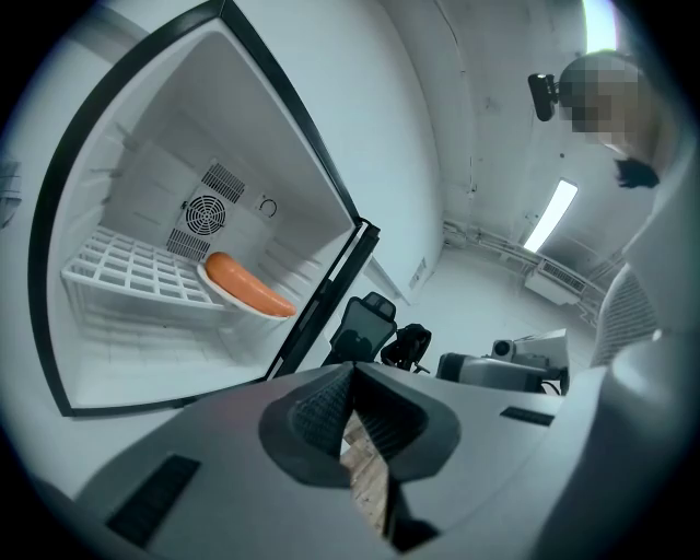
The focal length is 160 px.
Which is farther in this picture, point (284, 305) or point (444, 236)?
point (444, 236)

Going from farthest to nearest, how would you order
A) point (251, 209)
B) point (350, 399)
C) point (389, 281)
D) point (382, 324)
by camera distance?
point (389, 281)
point (382, 324)
point (251, 209)
point (350, 399)

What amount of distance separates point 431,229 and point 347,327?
1.870 m

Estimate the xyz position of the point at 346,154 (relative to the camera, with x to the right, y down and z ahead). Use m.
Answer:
(-0.027, -0.809, 0.897)

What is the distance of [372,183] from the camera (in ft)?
3.720

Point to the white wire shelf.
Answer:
(114, 269)

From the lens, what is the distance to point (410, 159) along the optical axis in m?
1.286

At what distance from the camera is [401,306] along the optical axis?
2687mm

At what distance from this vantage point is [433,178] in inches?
66.93

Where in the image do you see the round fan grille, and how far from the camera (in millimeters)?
(206,217), 247 millimeters

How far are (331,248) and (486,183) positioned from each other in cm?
229.1

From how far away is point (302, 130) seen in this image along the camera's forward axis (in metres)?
0.143

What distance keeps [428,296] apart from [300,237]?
112.27 inches

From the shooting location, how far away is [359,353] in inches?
55.11

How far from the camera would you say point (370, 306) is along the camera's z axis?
1423mm

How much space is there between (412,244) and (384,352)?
53.56 inches

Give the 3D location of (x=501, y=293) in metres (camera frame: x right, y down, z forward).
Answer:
(2.601, 0.208, 2.250)

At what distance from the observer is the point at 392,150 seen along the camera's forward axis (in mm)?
1102

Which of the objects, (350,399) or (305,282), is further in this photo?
(305,282)
